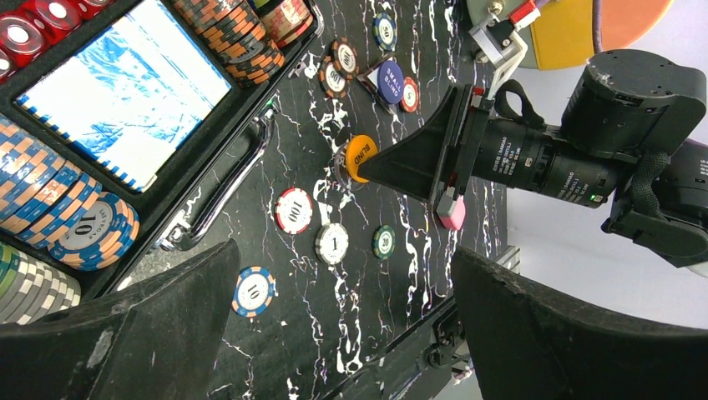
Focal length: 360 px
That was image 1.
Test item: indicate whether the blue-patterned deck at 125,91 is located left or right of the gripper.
Left
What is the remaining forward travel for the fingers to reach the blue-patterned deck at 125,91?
8.4 cm
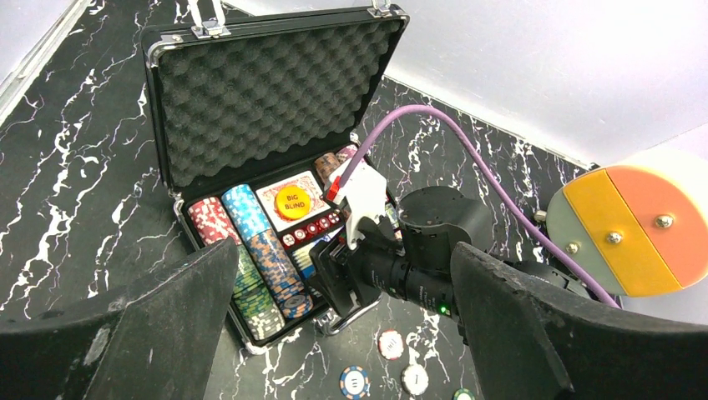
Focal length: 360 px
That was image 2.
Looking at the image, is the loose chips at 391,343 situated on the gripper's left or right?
Right
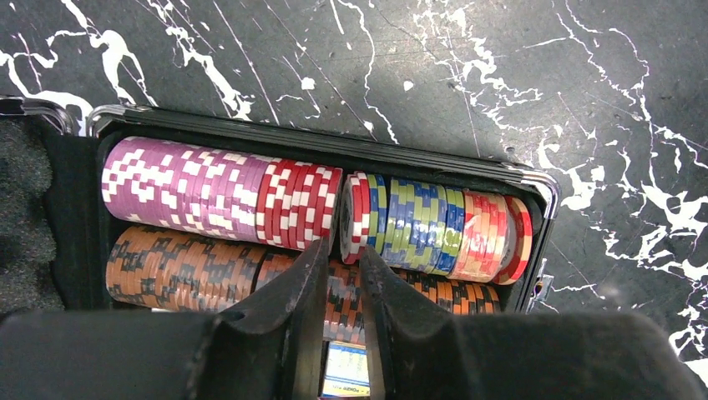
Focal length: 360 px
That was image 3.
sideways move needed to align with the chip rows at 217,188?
Left by 5.1 cm
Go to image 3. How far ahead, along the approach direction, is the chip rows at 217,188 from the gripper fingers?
1.7 cm
